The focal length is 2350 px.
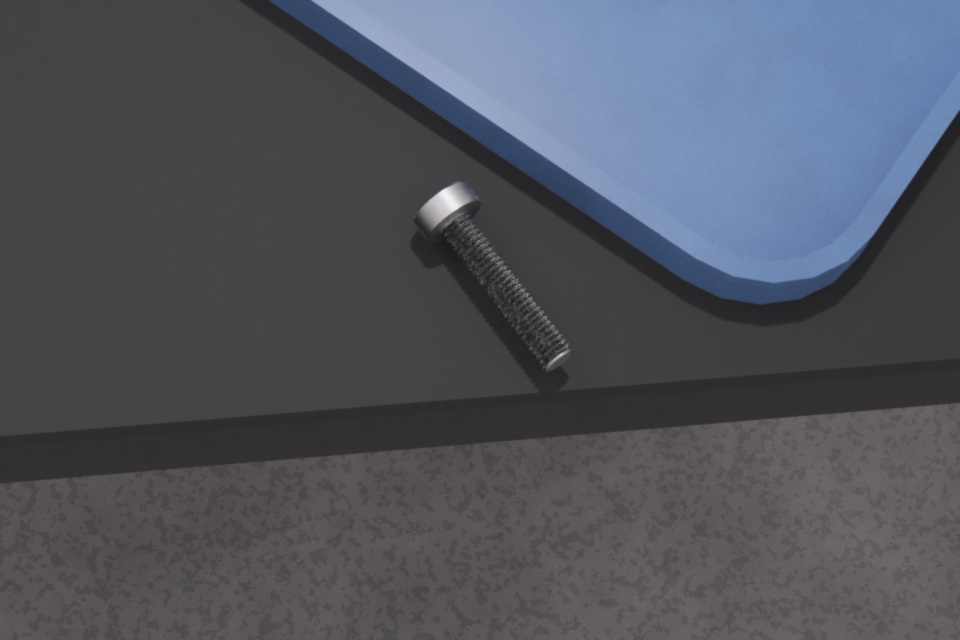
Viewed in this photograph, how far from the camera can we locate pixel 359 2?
557 mm

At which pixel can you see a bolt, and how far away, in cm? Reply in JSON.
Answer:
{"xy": [490, 269], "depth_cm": 52.7}

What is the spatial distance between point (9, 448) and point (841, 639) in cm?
70.3

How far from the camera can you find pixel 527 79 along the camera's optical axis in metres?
0.554

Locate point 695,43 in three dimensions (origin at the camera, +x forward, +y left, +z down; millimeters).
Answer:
(562, -52, -66)

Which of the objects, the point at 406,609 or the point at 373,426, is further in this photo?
the point at 406,609

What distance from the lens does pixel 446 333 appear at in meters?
0.532

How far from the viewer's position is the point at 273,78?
1.806 feet

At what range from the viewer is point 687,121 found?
0.555 metres

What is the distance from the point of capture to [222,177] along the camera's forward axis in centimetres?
54.0

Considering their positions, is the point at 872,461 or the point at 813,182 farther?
the point at 872,461

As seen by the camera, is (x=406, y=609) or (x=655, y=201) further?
(x=406, y=609)

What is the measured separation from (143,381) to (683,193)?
5.21 inches

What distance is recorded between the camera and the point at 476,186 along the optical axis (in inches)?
21.50

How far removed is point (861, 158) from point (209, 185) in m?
0.154

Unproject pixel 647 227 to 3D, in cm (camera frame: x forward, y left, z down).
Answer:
(53.3, -3.8, -2.1)

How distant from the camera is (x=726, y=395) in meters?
0.542

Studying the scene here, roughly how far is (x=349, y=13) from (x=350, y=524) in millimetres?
622
